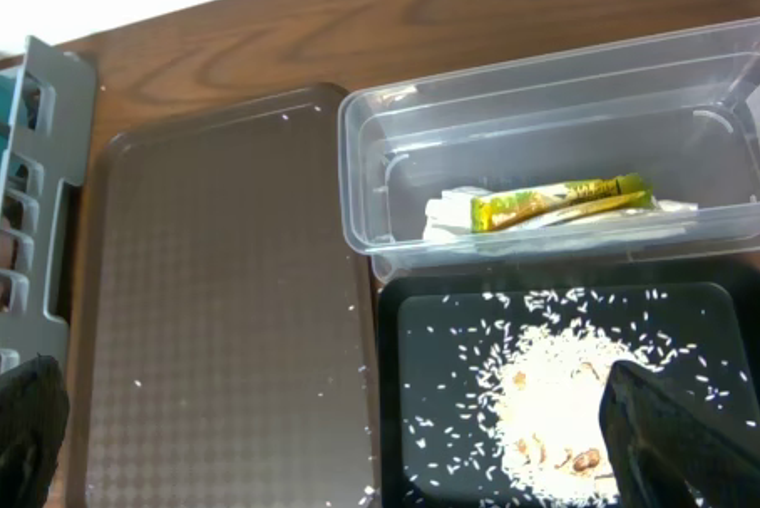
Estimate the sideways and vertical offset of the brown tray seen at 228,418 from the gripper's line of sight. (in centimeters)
left by 8.8 and down by 29.4
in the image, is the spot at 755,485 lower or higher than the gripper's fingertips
Lower
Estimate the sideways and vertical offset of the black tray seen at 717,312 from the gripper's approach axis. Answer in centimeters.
right by 28.2 and down by 16.0
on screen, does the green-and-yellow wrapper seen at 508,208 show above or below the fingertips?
Above
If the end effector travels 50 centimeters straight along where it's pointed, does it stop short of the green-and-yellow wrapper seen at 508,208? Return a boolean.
False
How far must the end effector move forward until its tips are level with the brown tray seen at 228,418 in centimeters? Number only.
28.3
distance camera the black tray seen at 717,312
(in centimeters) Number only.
39.0
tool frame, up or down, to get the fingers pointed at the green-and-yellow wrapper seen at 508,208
down
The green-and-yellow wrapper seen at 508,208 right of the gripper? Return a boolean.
True
